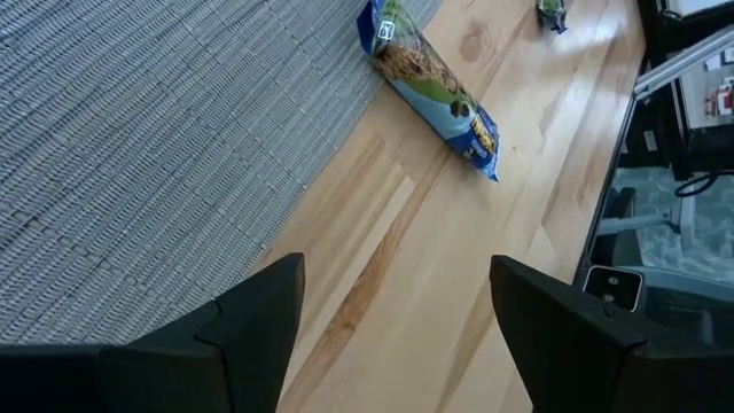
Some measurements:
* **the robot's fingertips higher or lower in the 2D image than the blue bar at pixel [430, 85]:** lower
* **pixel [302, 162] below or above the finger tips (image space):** above
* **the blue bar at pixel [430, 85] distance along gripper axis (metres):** 0.10
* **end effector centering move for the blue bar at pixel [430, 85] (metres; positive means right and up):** [0.02, 0.05]
